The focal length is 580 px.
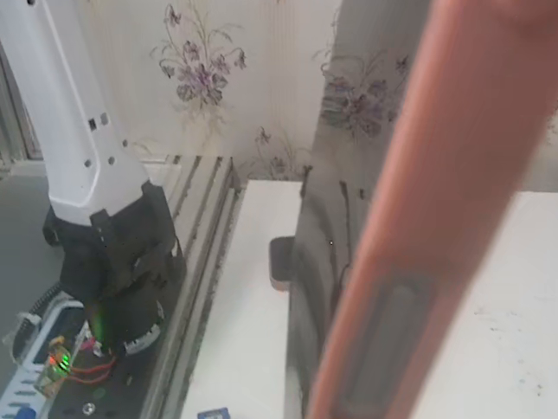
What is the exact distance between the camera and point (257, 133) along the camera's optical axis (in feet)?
2.623

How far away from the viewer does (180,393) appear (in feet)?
1.679

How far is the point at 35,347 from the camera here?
549mm

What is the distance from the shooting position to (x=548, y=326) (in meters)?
0.553

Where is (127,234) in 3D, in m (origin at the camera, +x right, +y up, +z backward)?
(-0.118, -0.017, -0.469)

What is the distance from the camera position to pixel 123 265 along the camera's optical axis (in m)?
0.475

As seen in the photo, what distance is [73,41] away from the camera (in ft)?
1.347

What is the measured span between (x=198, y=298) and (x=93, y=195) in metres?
0.191

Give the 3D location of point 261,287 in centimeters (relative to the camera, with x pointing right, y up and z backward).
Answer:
(-1.5, -7.4, -60.8)

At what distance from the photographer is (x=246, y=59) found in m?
0.744

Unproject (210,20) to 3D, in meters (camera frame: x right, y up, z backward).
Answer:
(-0.082, 0.222, -0.723)

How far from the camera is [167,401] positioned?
50.5 centimetres

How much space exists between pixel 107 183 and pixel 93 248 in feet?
0.160

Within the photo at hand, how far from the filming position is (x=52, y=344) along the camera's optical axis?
53.1cm
